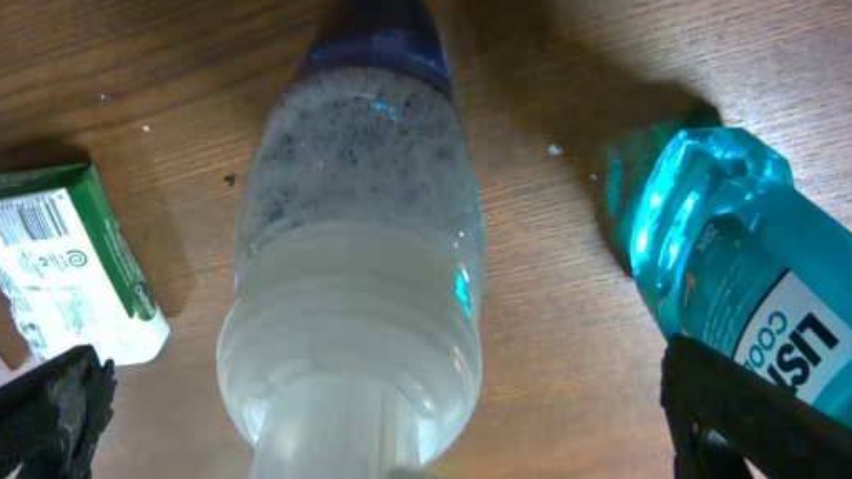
Input: how far is the translucent teal bottle in front of gripper along the direction its pointing
[A] 2.3 centimeters
[B] 4.2 centimeters
[C] 1.3 centimeters
[D] 0.7 centimeters
Output: [B] 4.2 centimeters
Input: The translucent teal bottle, left of the hand or right of it?
[A] left
[B] right
Output: [B] right
